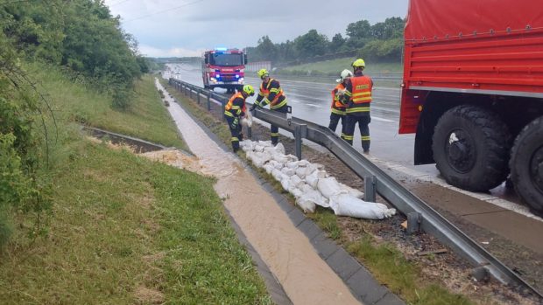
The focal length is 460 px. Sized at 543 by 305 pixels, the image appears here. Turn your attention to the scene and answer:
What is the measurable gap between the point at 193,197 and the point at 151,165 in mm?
1588

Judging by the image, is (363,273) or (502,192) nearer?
(363,273)

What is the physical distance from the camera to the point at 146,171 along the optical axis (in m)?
6.88

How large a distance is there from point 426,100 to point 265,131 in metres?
5.82

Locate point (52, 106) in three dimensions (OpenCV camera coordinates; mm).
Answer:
(-3340, -707, 6930)

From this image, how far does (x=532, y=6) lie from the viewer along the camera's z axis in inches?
193

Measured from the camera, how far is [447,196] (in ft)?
19.8

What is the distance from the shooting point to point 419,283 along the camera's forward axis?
3754 millimetres

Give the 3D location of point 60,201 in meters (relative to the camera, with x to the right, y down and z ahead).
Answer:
(-2.18, 0.51, 4.71)

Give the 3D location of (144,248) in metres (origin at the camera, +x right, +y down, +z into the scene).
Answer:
(-1.15, 0.87, 4.10)

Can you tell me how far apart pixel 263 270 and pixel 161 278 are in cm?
114

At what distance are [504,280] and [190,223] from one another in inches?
122

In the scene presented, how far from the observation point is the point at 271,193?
732 centimetres

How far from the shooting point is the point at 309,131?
7.43 metres

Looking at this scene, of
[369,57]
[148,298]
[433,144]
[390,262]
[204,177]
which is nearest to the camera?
[148,298]

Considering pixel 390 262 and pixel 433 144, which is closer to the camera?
pixel 390 262

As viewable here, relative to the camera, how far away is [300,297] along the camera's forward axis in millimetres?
4230

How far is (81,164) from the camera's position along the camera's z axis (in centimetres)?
620

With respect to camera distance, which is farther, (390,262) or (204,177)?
(204,177)

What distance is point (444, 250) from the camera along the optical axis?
13.7 feet

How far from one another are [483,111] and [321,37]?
6158 centimetres

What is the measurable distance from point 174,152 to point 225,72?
721 inches

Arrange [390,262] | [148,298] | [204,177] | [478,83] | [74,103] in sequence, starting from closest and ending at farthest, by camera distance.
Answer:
[148,298], [390,262], [478,83], [204,177], [74,103]
